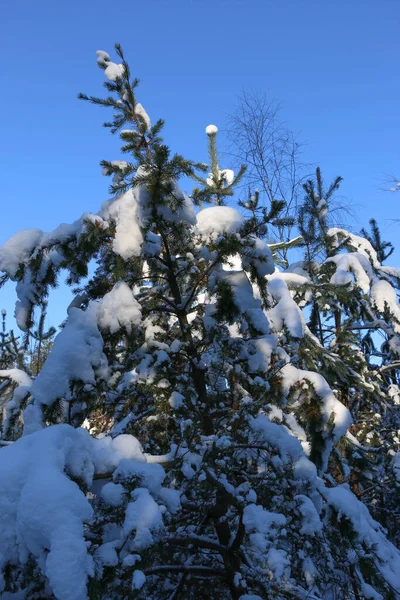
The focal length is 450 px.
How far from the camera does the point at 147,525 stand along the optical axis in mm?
2121

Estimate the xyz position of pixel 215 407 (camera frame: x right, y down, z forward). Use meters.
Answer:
(0.15, 1.06, 4.41)

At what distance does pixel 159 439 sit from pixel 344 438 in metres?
2.22

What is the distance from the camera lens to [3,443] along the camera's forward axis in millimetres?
3305

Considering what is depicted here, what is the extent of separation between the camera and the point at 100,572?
207 centimetres

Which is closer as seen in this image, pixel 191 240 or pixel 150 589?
pixel 150 589

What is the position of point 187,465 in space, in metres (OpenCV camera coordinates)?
(-0.09, 1.14, 3.06)

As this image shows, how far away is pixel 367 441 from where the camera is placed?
8.06 m

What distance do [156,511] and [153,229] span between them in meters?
2.21

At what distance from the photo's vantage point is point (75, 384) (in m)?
3.20

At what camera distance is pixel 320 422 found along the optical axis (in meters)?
3.98

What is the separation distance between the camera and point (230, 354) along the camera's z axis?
12.4 feet

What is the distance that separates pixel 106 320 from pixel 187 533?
1.67 m

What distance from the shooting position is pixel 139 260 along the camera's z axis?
345 centimetres

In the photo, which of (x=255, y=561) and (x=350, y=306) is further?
(x=350, y=306)

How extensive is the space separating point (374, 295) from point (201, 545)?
18.4 feet

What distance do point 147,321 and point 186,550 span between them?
186cm

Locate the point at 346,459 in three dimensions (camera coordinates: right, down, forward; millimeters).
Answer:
(1931, 2102, 5887)

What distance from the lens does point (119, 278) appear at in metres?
3.38

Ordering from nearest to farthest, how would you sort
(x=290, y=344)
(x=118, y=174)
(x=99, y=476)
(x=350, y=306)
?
(x=99, y=476) < (x=118, y=174) < (x=290, y=344) < (x=350, y=306)

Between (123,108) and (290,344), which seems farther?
(290,344)

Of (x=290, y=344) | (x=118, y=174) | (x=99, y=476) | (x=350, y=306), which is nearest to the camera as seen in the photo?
(x=99, y=476)

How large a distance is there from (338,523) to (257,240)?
86.8 inches
